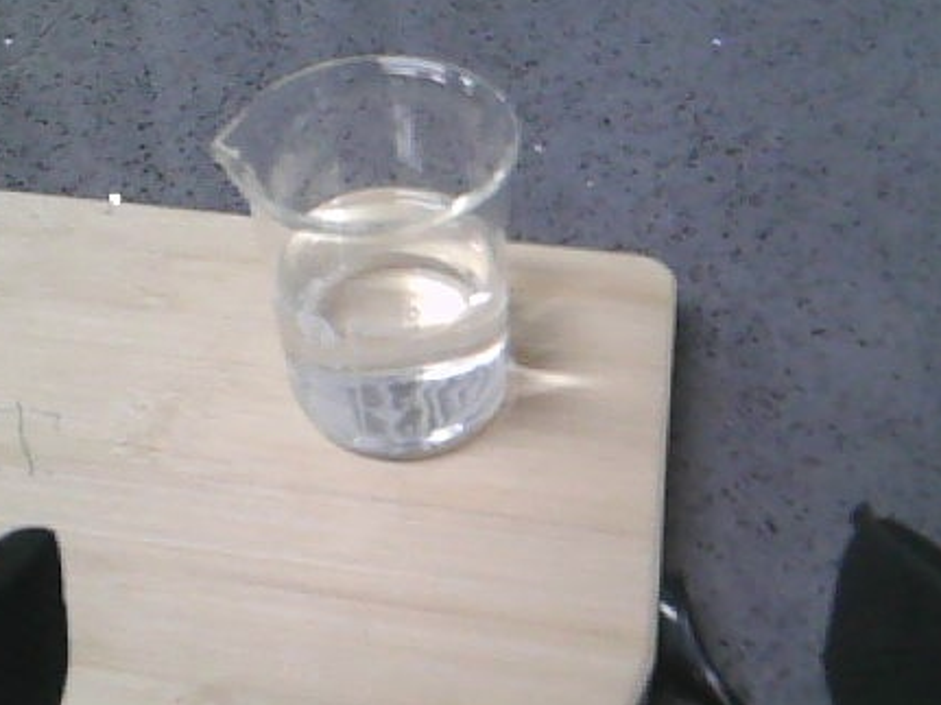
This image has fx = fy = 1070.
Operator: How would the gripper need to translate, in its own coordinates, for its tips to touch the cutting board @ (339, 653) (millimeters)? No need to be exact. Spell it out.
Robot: twenty-one millimetres to the left, forty-four millimetres down and forty-six millimetres forward
